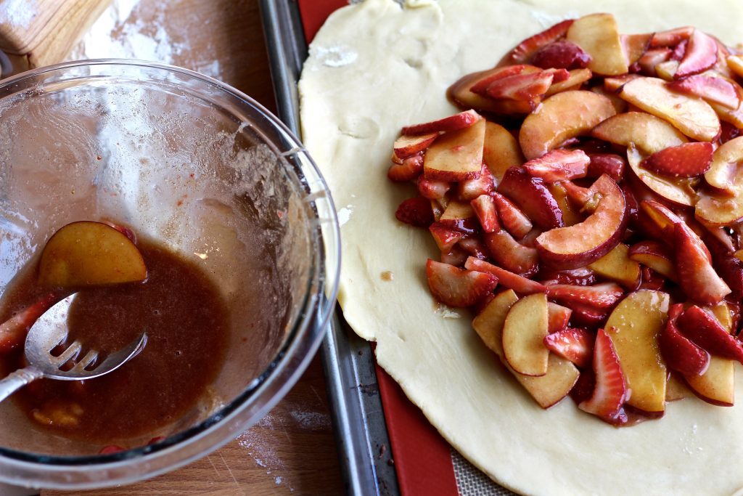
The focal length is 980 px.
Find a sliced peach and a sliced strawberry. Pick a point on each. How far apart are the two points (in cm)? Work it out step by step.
Sliced peach: pixel (641, 346), depth ≈ 44.9 cm
Sliced strawberry: pixel (606, 382), depth ≈ 43.9 cm
Gap across the image ≈ 2.4 cm
Depth gap = 44.9 - 43.9 = 1.0 cm
Straight-line distance = sqrt(gap across the image^2 + depth gap^2) = sqrt(2.4^2 + 1.0^2) = 2.6 cm
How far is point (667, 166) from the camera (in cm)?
47.7
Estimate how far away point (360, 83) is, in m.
0.523
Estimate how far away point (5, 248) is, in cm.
44.2
